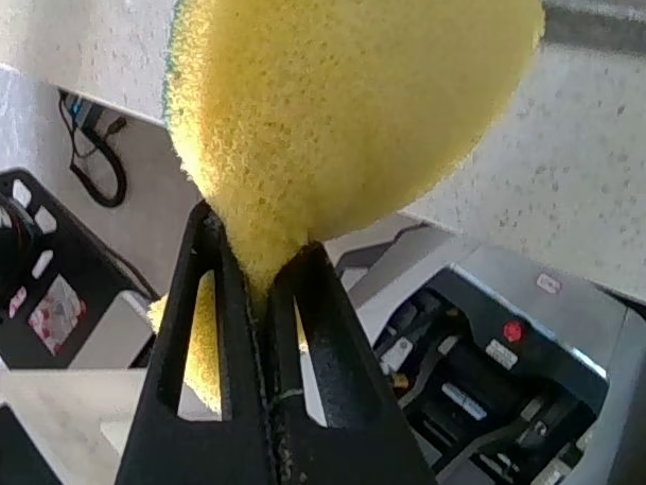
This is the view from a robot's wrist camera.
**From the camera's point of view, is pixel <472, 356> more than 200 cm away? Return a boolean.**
false

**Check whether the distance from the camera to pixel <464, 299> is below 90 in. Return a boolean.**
true

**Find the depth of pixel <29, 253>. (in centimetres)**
63 cm

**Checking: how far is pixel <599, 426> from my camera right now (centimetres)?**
100 cm

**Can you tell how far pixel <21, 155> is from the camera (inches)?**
85 in

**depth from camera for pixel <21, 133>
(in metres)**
2.14 m

